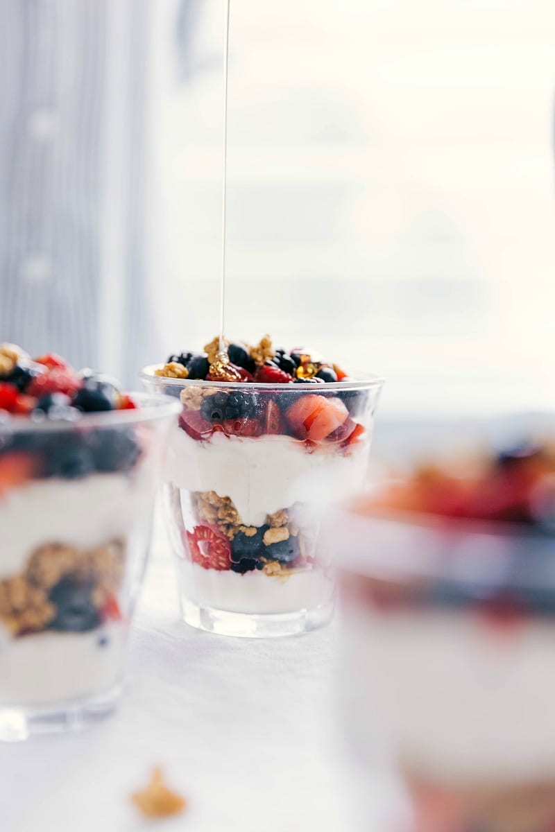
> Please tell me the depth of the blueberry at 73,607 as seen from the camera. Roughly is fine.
37 cm
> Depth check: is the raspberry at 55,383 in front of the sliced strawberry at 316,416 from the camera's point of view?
yes
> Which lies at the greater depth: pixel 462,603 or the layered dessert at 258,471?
the layered dessert at 258,471
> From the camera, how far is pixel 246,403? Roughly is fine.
45 cm
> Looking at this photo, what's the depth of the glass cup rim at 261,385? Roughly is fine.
44 cm
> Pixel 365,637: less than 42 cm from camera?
yes
